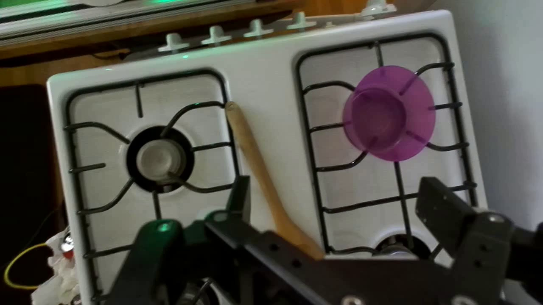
[request] How far into the scene is the purple bowl at pixel column 378, row 122, counting from the camera?
[reply] roughly 44.5 centimetres
[request] How wide must the gripper open to fit around the purple bowl at pixel column 378, row 122?
[reply] roughly 11.9 centimetres
[request] How far are the purple bowl at pixel column 378, row 122 and the wooden spoon at pixel column 263, row 176 from each other?
[reply] roughly 18.1 centimetres
[request] Estimate the camera's range to the wooden spoon at pixel column 263, row 176.
[reply] roughly 43.6 centimetres
